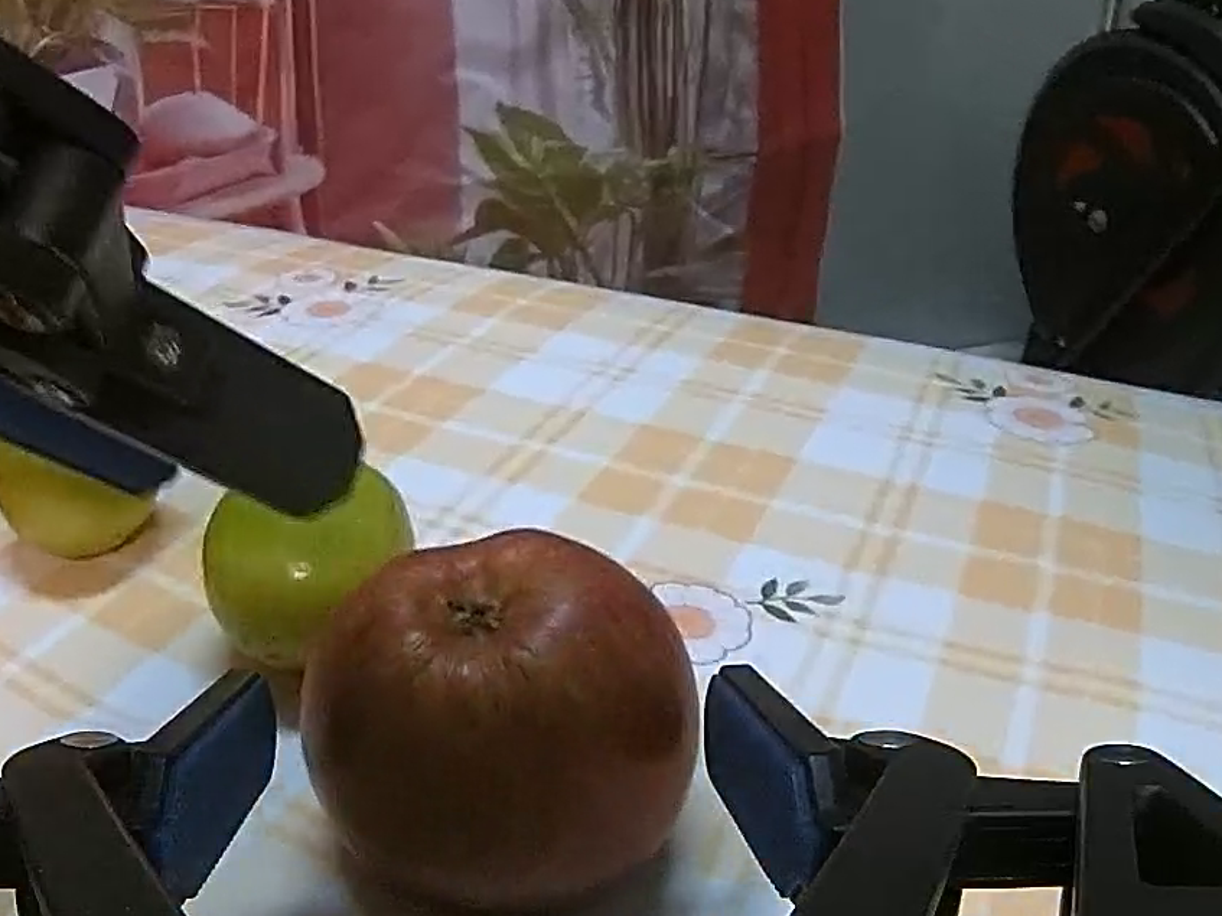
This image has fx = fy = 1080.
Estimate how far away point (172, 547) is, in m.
0.275
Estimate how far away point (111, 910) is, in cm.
6.6
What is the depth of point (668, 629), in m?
0.165
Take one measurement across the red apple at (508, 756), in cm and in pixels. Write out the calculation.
Real size ≈ 6.1 cm
Opposite edges: (461, 544), (543, 910)
Size in pixels = sqrt((543 - 461)^2 + (910 - 544)^2) = 375 px
